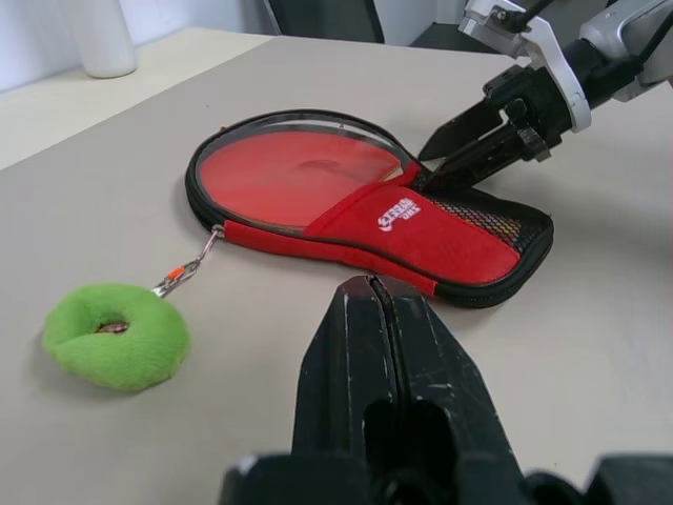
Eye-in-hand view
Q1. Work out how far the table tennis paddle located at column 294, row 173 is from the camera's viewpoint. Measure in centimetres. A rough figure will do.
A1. Approximately 33 cm

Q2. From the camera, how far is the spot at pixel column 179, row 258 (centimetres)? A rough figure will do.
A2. Approximately 28 cm

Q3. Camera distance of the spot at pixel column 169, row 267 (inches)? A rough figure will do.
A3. Approximately 11 in

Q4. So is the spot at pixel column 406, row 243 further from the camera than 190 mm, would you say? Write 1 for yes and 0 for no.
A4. 1

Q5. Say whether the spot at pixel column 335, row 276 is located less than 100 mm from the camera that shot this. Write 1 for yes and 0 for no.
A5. 0

